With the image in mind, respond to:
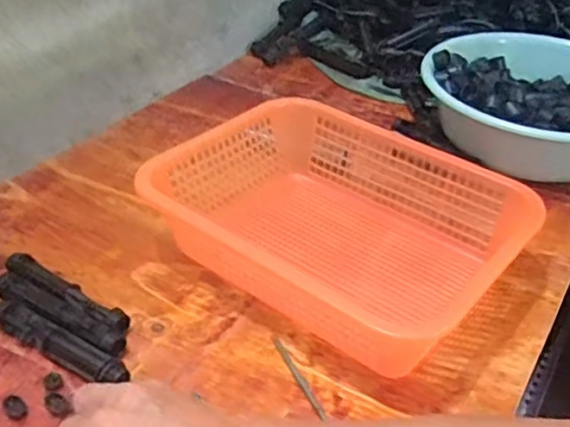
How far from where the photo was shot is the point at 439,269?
0.64 metres

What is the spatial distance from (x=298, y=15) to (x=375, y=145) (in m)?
0.46

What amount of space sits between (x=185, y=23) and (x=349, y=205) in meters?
0.39

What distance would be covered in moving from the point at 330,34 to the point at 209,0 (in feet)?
0.66

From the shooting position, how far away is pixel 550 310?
603 millimetres

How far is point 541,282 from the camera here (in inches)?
25.00

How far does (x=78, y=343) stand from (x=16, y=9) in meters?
0.38

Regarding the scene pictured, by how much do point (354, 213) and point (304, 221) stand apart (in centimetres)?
5.8

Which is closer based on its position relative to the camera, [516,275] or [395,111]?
[516,275]

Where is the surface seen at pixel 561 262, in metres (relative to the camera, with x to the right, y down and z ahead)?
(0.291, 0.052, 0.656)

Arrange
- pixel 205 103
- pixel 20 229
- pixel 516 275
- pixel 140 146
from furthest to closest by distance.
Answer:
pixel 205 103 → pixel 140 146 → pixel 20 229 → pixel 516 275

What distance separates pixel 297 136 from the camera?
0.76 metres

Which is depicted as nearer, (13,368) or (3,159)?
(13,368)

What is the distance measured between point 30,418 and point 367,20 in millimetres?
747

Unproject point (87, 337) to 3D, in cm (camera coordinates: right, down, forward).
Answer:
(-16.5, 10.5, 56.1)

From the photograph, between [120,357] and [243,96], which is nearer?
[120,357]

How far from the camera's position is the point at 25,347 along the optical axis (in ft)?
1.88

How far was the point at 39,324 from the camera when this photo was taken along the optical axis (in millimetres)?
570

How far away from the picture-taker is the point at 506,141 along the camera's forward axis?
715 mm

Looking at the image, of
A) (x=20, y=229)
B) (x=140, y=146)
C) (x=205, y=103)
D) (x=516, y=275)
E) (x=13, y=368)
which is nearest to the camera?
(x=13, y=368)

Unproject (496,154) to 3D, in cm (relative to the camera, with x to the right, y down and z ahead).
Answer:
(25.1, -7.0, 74.8)

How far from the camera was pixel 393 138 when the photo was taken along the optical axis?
68.5cm

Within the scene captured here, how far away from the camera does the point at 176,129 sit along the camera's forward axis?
0.87 metres
